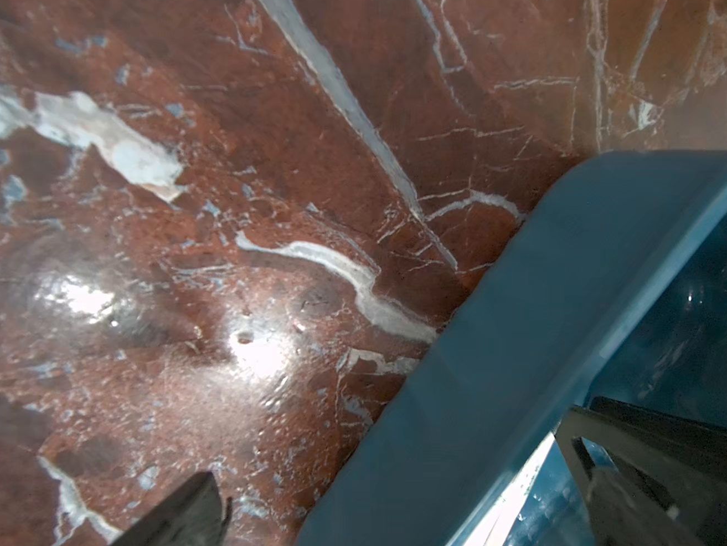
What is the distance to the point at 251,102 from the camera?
104mm

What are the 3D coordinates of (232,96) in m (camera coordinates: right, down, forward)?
(-0.033, -0.043, 0.102)

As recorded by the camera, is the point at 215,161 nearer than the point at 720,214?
No

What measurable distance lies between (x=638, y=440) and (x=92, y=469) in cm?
18.6

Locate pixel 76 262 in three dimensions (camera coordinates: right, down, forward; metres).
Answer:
(-0.074, -0.002, 0.106)

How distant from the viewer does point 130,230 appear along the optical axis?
107 mm

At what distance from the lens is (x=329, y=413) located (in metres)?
0.144

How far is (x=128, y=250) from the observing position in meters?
0.108

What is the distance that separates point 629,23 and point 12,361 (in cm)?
21.6

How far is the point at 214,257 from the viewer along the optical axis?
0.375ft

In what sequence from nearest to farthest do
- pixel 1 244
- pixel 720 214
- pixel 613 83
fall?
pixel 720 214 < pixel 1 244 < pixel 613 83

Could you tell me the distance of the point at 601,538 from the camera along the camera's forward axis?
8.2 cm

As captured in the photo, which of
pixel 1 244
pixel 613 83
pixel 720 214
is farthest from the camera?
pixel 613 83

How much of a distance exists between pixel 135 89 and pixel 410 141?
0.239 ft

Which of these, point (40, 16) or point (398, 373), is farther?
point (398, 373)

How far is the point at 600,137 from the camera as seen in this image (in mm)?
137

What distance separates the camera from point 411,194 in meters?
0.124

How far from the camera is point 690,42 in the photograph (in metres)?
0.134

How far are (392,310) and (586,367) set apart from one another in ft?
0.227

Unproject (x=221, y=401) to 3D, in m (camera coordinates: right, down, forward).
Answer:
(-0.046, 0.040, 0.130)

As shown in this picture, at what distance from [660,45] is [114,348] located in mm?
211

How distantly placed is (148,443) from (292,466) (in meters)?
0.050
